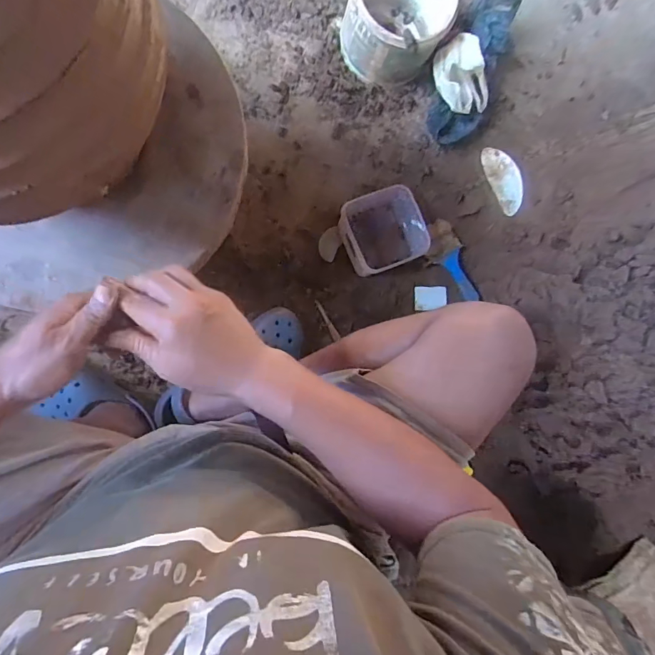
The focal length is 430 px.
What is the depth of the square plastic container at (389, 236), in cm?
78.5
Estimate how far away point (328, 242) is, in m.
0.80
